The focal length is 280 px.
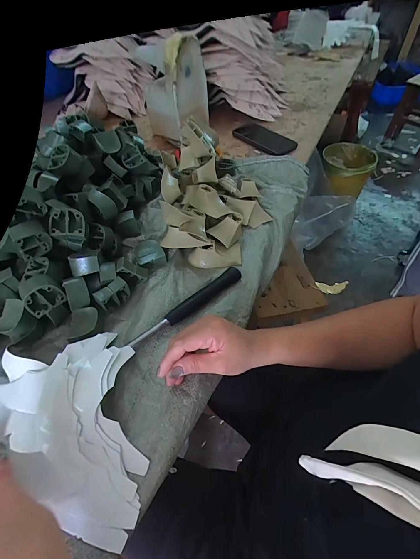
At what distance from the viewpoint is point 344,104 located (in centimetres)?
167.0

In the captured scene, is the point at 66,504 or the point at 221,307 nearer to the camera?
the point at 66,504

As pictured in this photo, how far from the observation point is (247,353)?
33.0 cm

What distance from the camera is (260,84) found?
795 mm

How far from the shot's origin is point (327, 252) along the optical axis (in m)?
1.458

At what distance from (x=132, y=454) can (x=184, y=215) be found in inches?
11.67

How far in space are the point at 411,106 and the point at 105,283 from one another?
2.590 m

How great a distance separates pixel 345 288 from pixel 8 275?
4.206 feet

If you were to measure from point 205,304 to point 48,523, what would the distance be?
0.273m

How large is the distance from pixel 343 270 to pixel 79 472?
133.3 cm

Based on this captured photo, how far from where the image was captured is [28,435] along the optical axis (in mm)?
307

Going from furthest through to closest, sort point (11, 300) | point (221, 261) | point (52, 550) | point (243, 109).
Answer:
point (243, 109) > point (221, 261) > point (11, 300) > point (52, 550)

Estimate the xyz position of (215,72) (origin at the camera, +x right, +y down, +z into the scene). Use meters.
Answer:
(0.013, -0.544, 0.745)

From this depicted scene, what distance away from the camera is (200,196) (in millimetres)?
480

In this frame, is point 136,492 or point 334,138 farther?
point 334,138

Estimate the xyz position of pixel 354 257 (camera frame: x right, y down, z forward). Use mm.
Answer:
(721, -110, 1422)

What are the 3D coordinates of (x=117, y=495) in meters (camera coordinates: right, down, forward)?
(-0.091, 0.211, 0.274)

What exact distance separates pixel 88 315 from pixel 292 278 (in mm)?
567

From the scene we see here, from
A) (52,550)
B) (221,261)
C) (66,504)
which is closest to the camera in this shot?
(52,550)

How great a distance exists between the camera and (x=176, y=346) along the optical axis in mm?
310

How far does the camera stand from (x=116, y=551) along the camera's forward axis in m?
0.248

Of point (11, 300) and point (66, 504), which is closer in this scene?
point (66, 504)
